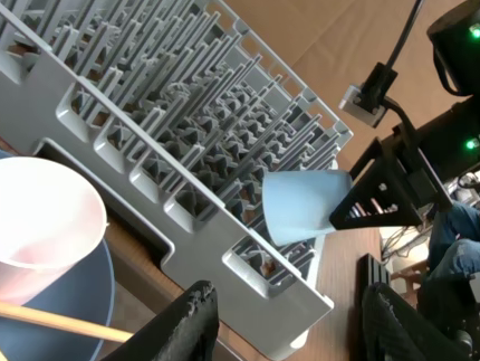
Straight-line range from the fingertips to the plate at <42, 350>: twenty-three centimetres.
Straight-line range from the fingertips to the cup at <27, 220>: twenty-two centimetres.
